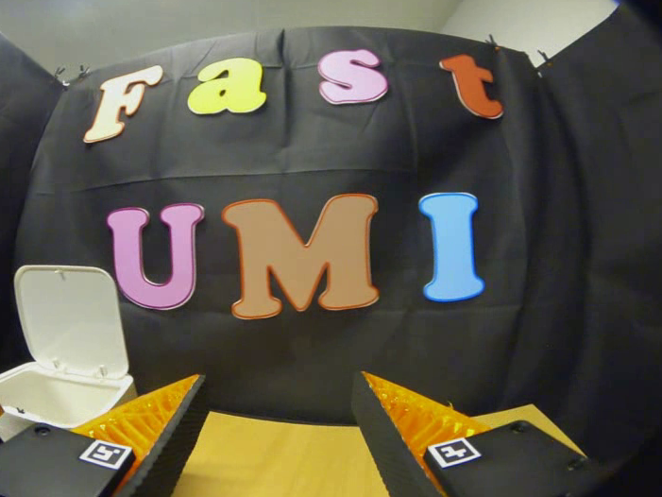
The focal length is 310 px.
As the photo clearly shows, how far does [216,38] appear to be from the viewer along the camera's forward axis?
87.5 cm

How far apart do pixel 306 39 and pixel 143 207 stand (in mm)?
837

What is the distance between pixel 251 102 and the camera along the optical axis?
807mm

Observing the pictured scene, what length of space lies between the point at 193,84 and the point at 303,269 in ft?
2.55

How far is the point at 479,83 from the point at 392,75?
0.29 m

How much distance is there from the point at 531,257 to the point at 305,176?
0.65m

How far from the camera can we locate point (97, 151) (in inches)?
30.00

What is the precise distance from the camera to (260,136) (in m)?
0.79

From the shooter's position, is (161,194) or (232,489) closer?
(232,489)

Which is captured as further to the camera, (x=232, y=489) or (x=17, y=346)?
(x=17, y=346)

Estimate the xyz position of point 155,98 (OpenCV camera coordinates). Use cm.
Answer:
(-55.1, -58.9, 81.1)

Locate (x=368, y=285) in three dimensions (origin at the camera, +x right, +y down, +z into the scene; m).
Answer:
(0.090, 0.096, 0.720)

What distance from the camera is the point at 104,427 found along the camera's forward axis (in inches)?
2.82

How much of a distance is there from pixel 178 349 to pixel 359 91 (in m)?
0.95

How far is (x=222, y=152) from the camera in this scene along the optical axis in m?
0.78

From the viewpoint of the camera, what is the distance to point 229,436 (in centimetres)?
57.2

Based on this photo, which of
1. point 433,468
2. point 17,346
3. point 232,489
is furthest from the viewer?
point 17,346

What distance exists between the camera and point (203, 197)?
76.0 cm

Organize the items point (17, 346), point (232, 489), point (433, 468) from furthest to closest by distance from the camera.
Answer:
point (17, 346), point (232, 489), point (433, 468)

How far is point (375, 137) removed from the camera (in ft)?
2.48

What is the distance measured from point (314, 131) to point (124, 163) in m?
0.58

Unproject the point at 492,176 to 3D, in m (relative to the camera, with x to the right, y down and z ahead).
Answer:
(0.449, -0.224, 0.752)

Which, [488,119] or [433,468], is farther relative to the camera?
[488,119]
